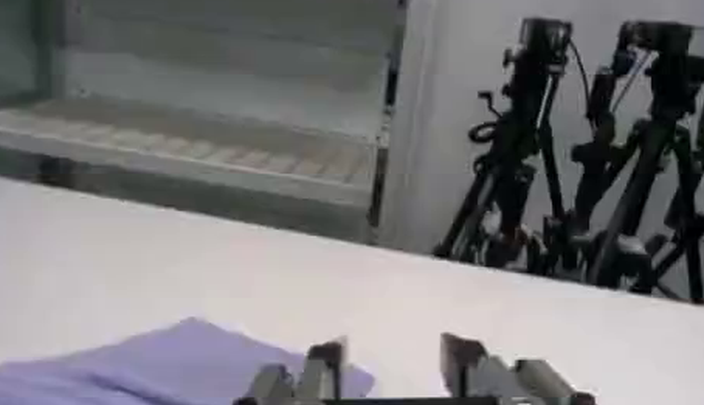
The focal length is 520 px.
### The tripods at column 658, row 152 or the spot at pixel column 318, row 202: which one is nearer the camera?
the tripods at column 658, row 152

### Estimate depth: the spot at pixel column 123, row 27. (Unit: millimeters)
1344 millimeters

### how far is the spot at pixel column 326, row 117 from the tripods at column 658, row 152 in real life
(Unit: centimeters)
74.5 centimeters

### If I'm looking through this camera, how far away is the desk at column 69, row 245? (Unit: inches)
19.6 inches

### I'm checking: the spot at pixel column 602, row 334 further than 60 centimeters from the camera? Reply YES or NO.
NO

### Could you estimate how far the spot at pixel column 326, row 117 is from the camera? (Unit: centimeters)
130.3 centimeters

